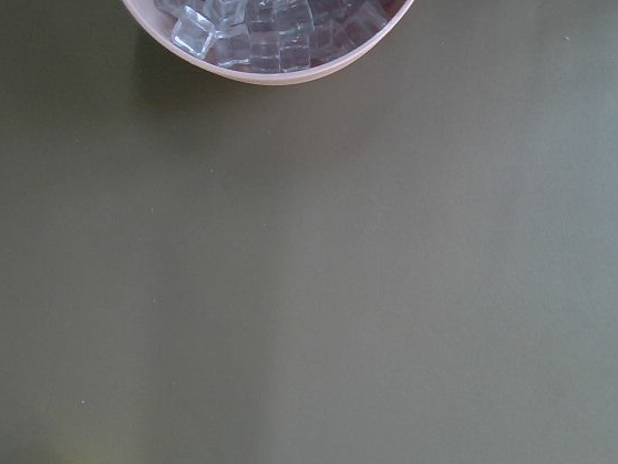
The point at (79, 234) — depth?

40 cm.

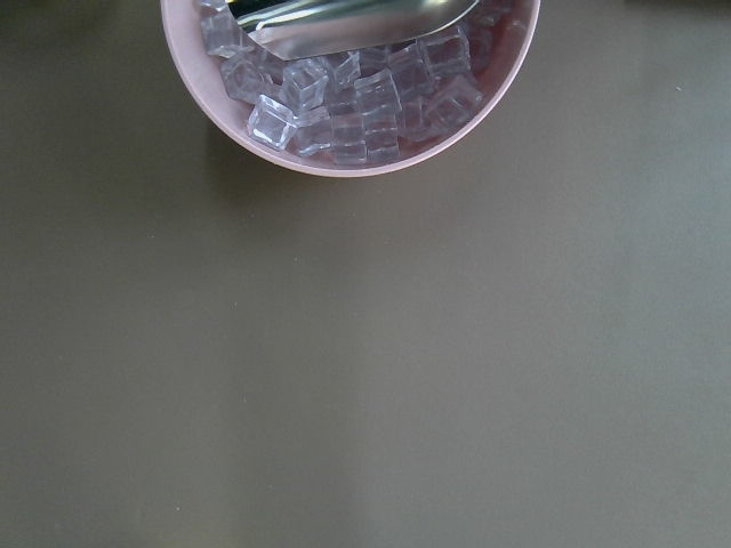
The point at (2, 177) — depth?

39 cm.

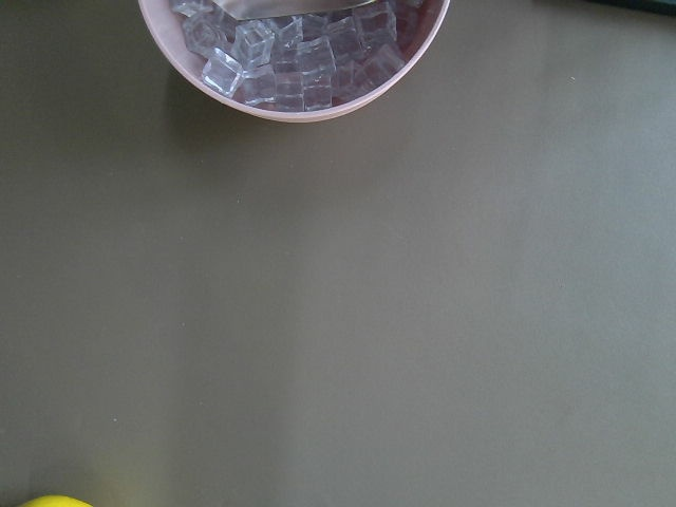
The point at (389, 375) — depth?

39 cm.

